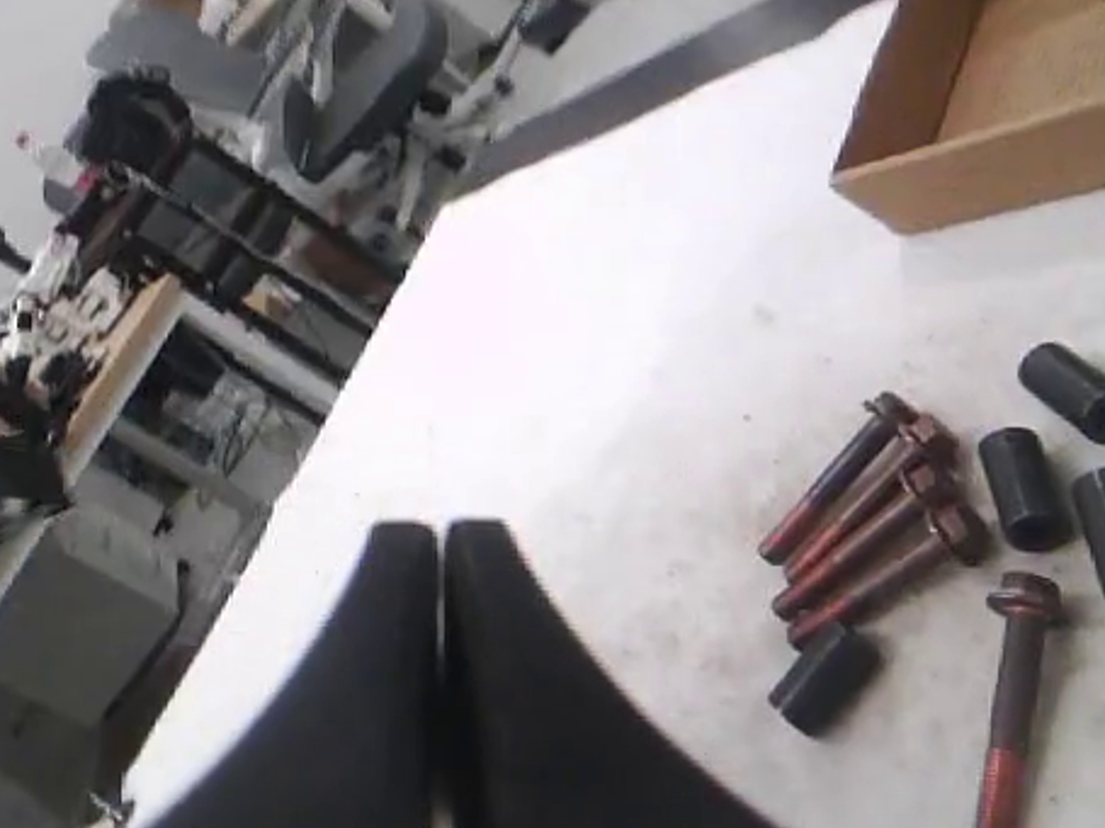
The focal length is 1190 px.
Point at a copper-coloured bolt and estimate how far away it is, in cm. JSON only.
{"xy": [887, 411], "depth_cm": 39.4}
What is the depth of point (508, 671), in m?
0.088
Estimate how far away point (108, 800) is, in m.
0.770
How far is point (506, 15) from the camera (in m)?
3.785
